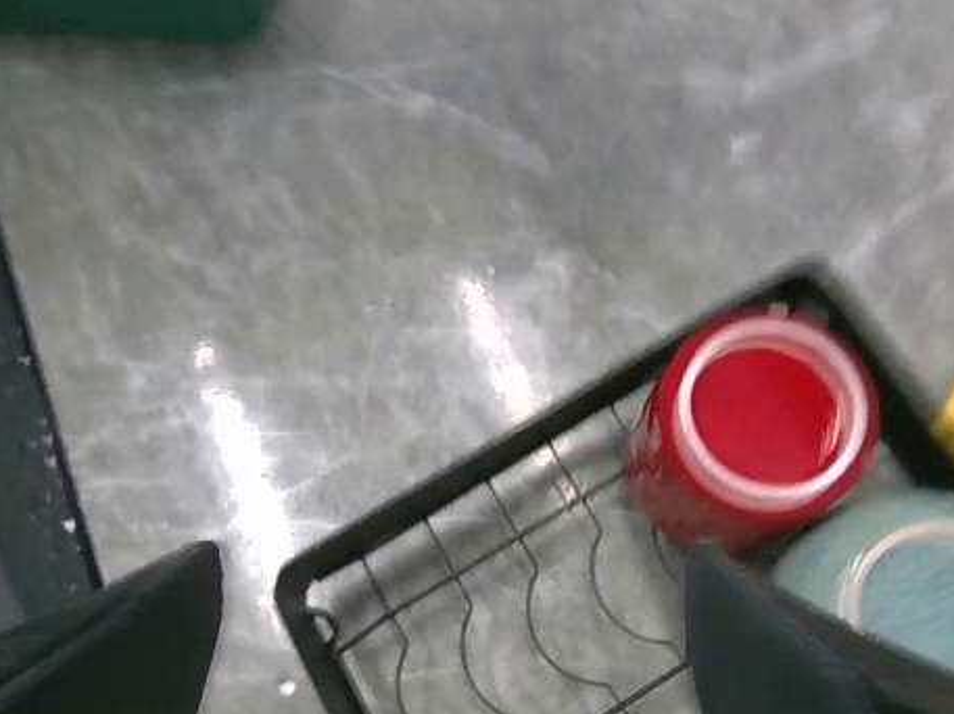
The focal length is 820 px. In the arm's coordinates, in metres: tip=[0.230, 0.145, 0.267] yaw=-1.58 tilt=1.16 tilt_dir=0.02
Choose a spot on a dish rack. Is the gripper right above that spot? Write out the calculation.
Dish rack: at (487, 631)
Going straight down, the gripper lands at: (514, 647)
Error right in the image ≈ -0.013 m
Error up in the image ≈ 0.009 m
Image right, in the arm's axes = (cos(yaw), sin(yaw)) = (cos(-1.58), sin(-1.58)) = (-0.009, -1.000)
Image up, in the arm's axes = (-sin(yaw), cos(yaw)) = (1.000, -0.009)
Move = error right * image right + error up * image up = -0.013 * (-0.009, -1.000) + 0.009 * (1.000, -0.009) = (0.009, 0.013) m
New position = tip + move = (0.230, 0.145) + (0.009, 0.013) = (0.239, 0.158) m
Distance to move = sqrt(0.009^2 + 0.013^2) = 0.016 m
Lined up (within 0.02 m)? 0.016 < 0.02, so yes
